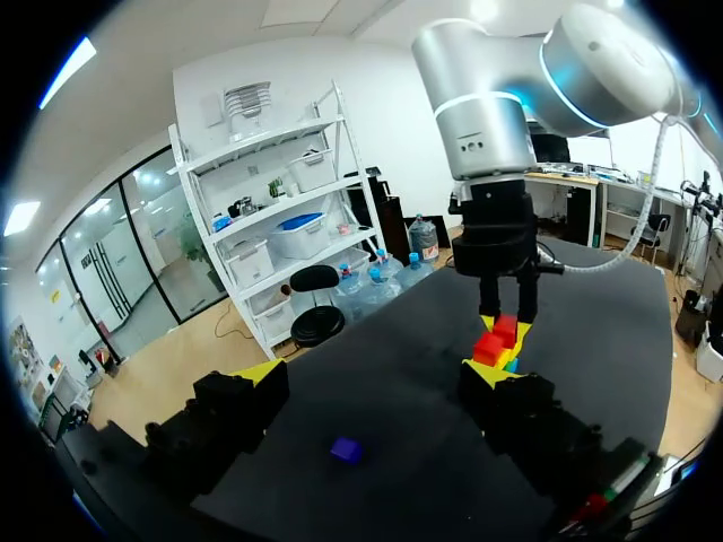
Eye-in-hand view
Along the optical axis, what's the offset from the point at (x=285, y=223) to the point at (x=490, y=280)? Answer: -1386 mm
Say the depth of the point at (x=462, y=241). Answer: 209 mm
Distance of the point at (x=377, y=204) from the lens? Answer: 1885 mm
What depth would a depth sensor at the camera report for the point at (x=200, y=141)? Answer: 1198 mm
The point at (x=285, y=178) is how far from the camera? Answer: 1403 mm
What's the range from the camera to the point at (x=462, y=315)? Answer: 476 mm
